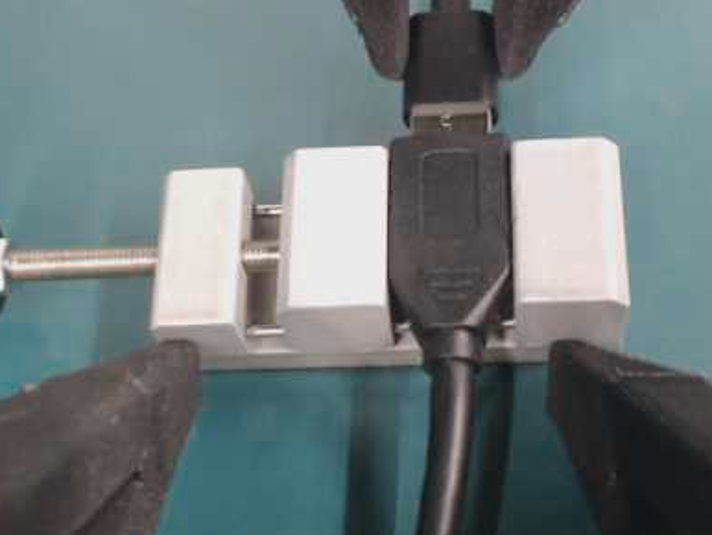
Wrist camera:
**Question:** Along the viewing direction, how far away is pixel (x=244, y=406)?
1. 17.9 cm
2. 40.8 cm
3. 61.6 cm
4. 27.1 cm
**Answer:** 1.

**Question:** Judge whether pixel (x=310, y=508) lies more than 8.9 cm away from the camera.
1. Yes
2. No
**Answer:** 1.

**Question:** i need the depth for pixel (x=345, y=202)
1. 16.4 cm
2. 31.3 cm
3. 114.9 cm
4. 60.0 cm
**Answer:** 1.

